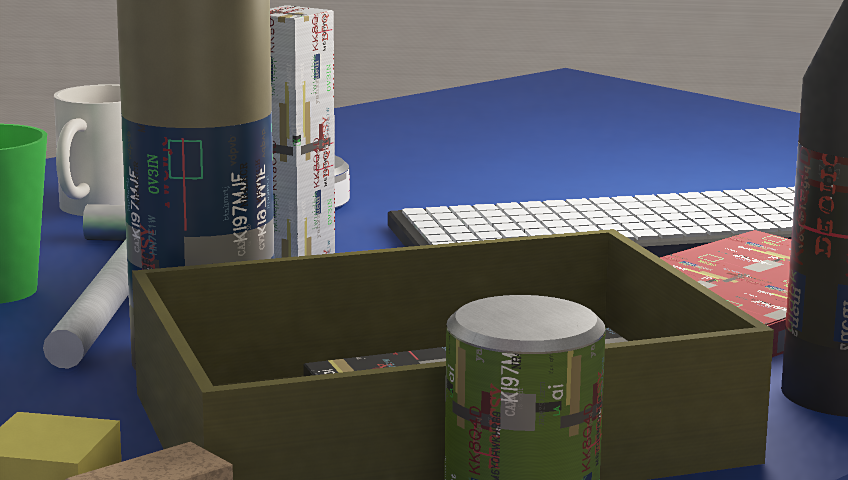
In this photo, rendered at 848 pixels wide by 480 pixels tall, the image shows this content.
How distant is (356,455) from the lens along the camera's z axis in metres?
0.850

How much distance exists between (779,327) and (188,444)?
0.425 metres

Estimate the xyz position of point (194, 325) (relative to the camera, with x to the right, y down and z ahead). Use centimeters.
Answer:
(-13.3, 4.9, 101.2)

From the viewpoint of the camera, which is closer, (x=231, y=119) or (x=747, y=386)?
(x=747, y=386)

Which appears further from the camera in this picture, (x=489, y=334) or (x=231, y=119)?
(x=231, y=119)

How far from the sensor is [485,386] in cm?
79.2

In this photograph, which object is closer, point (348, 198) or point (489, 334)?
point (489, 334)

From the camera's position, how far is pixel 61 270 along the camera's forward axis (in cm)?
124.8

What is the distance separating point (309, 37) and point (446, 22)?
285.3cm

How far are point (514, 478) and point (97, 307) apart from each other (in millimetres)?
394

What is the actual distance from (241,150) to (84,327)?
0.158 meters

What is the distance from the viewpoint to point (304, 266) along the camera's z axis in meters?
1.023

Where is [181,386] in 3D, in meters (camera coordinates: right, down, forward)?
(-0.120, 0.073, 0.870)

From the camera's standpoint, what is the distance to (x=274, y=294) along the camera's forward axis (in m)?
1.022

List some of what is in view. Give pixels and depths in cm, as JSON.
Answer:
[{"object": "mug", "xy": [89, 147], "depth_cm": 137.0}]

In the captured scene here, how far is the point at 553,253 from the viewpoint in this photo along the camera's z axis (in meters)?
1.073

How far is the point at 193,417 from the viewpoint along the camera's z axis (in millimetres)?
844

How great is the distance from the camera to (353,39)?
4023mm
